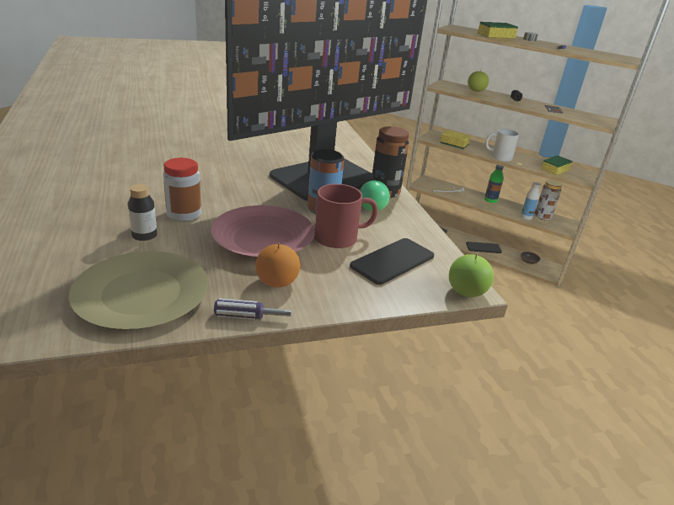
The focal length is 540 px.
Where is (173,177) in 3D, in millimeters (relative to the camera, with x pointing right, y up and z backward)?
(-298, 138, -982)

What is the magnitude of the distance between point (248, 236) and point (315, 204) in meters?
0.17

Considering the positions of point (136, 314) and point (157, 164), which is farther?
point (157, 164)

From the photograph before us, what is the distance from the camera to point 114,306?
0.80m

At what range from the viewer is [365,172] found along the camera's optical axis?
1.29 meters

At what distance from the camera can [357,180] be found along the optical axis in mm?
1245

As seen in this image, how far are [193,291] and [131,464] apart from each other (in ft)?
2.29

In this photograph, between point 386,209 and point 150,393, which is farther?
point 150,393

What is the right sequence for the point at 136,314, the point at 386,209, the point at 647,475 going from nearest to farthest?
the point at 136,314, the point at 386,209, the point at 647,475

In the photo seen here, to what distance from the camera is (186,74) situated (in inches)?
75.27

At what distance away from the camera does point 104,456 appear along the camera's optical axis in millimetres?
1304

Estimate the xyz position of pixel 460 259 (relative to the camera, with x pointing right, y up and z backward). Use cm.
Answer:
(20.4, -1.2, -88.8)

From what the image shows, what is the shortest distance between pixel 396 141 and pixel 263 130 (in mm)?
278

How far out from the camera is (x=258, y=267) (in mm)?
853

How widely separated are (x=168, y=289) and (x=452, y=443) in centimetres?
93.5

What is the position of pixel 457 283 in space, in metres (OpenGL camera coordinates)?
(0.198, -0.050, -0.878)

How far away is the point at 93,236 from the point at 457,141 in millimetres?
1516

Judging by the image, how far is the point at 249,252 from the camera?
37.63 inches

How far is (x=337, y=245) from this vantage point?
39.27 inches

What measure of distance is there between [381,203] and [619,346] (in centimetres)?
122.1

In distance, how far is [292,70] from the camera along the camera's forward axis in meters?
1.06

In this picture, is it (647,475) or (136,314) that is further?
(647,475)

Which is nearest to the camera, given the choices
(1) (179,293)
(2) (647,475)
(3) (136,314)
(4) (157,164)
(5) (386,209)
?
(3) (136,314)
